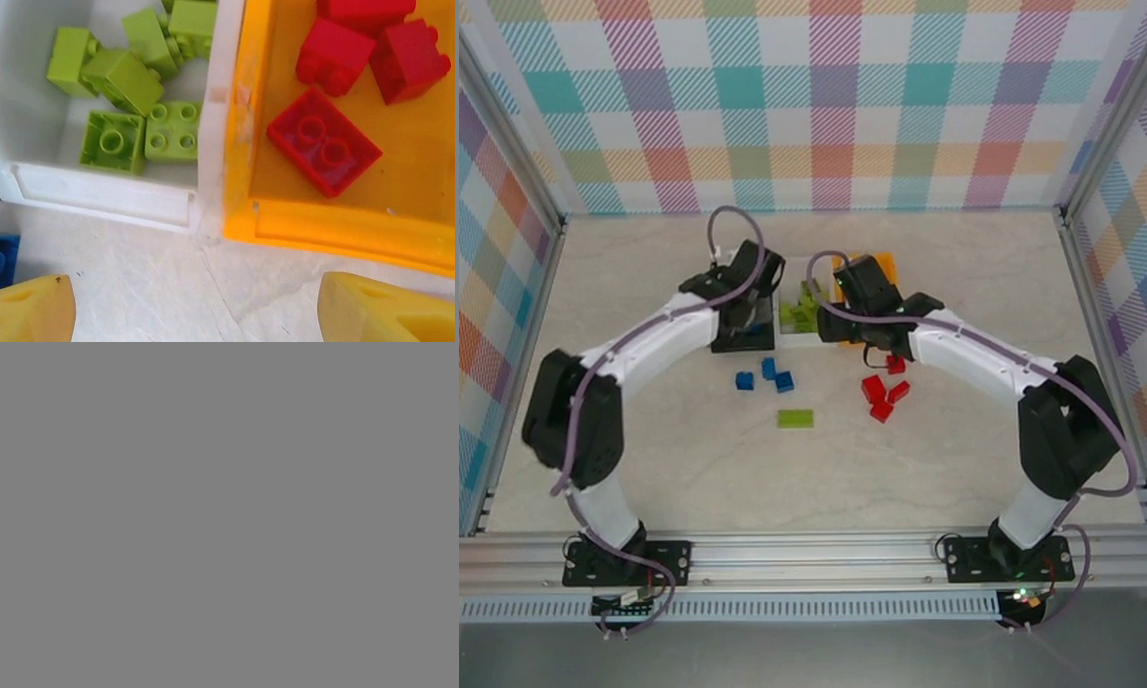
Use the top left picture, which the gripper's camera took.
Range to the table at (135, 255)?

224 millimeters

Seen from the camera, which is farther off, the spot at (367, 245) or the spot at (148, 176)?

The spot at (148, 176)

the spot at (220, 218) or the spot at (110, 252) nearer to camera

The spot at (220, 218)

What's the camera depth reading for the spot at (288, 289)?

216 millimeters

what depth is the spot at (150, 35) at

205 millimeters

